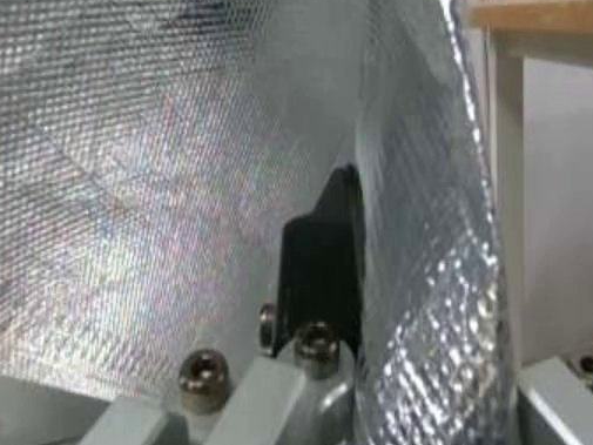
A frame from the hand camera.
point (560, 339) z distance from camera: 146.4 cm
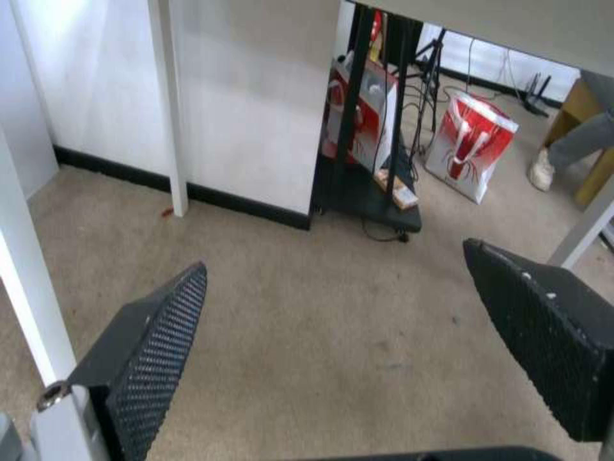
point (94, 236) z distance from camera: 91.4 cm
